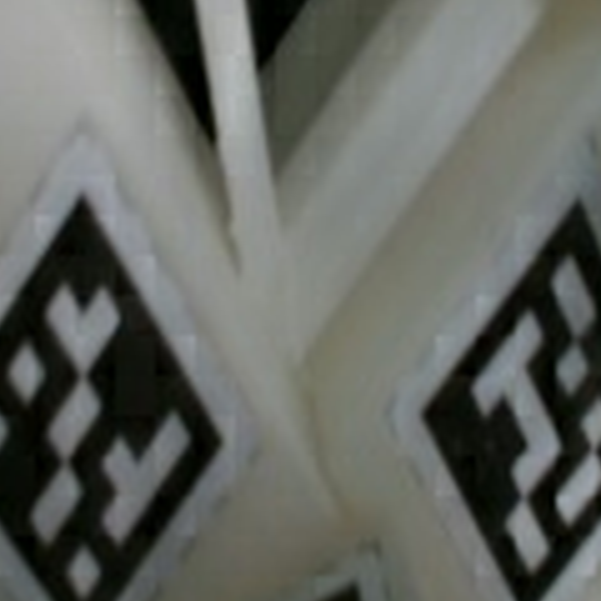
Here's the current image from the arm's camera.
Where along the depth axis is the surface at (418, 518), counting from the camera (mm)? 89 mm.
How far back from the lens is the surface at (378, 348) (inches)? 3 in.
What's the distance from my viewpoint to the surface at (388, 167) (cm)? 9 cm.
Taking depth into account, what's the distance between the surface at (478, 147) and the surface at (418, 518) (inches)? 1 in.
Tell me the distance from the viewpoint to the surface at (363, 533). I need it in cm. 9 cm.
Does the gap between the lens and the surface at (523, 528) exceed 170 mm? No.
